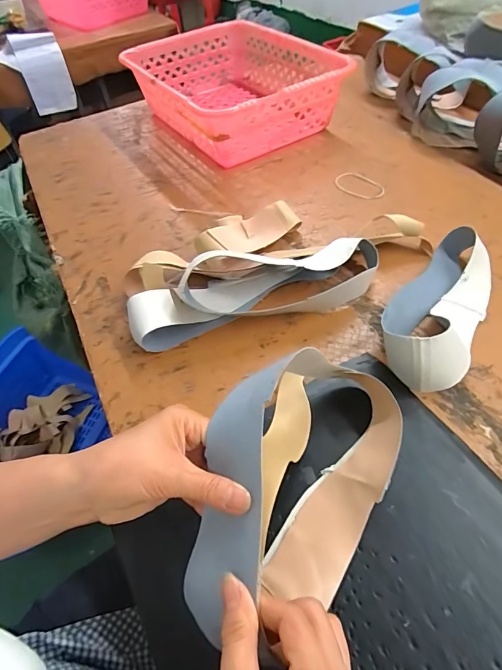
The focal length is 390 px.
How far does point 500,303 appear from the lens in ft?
1.57

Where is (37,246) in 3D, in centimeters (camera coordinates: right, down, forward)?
(-38.7, -16.0, 70.2)

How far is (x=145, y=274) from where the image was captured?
1.654ft

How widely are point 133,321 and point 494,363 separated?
412 mm

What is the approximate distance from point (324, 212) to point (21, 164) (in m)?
0.64

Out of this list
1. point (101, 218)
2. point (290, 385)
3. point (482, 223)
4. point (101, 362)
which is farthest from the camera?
point (101, 218)

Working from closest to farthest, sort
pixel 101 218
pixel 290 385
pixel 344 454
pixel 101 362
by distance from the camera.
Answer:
1. pixel 344 454
2. pixel 290 385
3. pixel 101 362
4. pixel 101 218

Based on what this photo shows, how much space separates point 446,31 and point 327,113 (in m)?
0.36

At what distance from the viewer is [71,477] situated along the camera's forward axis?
260 mm

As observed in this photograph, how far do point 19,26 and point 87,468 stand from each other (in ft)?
5.09

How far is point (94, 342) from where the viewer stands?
0.49 m

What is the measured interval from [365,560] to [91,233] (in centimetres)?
59.0

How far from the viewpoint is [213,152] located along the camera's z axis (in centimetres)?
72.5

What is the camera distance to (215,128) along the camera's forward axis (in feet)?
2.12

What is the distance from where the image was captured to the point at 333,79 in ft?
2.24

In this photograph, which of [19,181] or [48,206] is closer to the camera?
[48,206]

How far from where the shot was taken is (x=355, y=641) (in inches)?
11.05

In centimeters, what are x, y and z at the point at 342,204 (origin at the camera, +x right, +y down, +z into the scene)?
(14.7, -21.1, 63.1)

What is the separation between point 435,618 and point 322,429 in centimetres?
16.5

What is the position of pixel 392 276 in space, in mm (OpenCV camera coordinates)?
(193, -80, 532)

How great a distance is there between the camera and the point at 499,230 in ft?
1.86

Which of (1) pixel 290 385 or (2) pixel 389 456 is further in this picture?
(1) pixel 290 385

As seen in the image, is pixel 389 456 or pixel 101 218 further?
pixel 101 218
